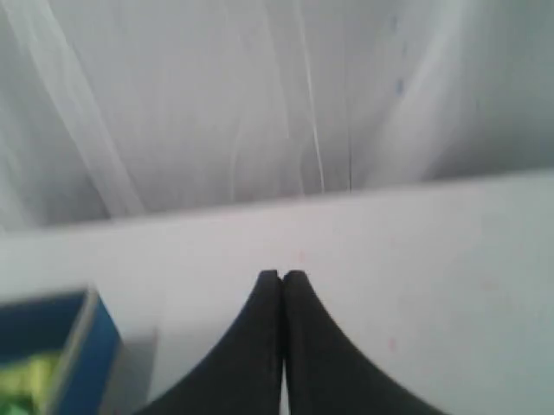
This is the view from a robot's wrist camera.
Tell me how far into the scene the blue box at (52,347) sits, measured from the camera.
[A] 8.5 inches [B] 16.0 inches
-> B
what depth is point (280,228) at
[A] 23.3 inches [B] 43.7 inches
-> A
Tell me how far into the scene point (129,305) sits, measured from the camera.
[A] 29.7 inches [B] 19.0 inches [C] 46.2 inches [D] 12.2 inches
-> B
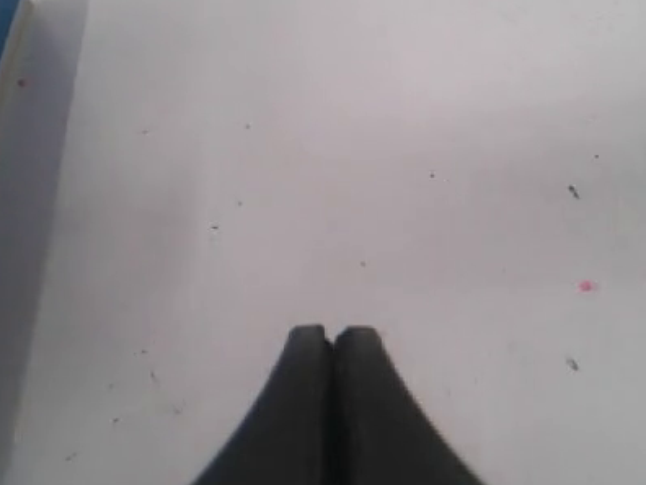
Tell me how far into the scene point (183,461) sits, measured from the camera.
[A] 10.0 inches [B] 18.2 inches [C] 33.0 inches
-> A
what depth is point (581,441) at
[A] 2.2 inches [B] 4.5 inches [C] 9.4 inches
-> C
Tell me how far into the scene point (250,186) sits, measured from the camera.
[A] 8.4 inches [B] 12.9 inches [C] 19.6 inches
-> B
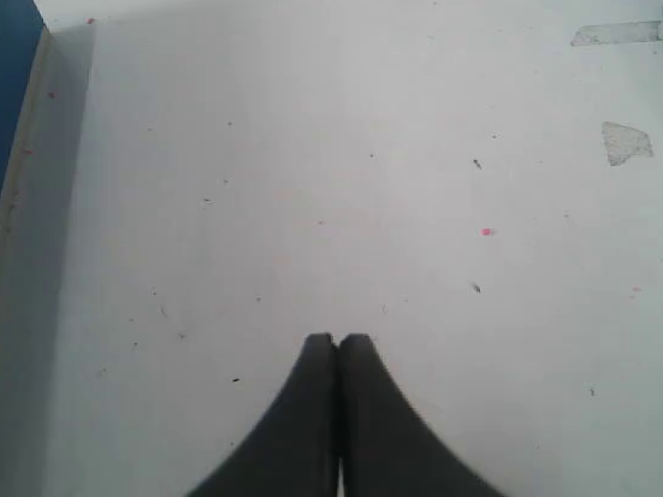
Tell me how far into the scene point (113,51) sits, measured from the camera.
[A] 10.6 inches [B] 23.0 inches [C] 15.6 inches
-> C
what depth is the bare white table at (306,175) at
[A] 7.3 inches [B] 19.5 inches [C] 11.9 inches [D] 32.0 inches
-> C
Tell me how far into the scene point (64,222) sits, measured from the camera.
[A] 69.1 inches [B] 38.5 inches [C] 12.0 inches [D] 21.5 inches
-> C
